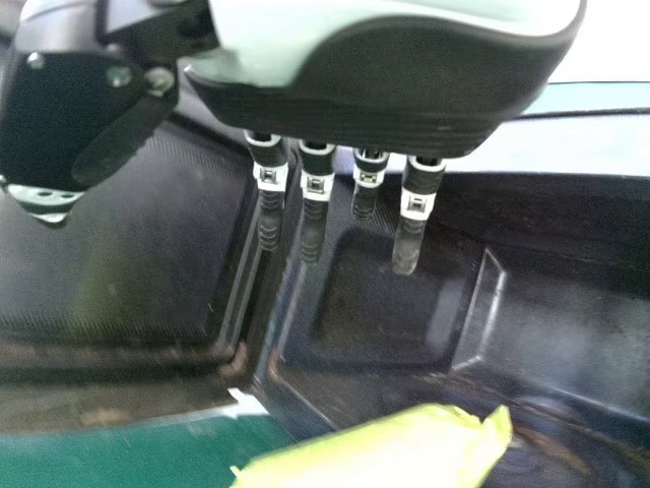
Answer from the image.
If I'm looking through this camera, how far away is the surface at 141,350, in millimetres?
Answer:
234 millimetres
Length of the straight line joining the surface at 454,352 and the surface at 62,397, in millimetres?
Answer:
462 millimetres
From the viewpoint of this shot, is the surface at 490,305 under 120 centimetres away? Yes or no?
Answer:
yes
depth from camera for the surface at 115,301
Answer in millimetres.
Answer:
218 millimetres
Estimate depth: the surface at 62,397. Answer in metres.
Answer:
0.176 metres
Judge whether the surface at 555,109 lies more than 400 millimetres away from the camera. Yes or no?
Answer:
no
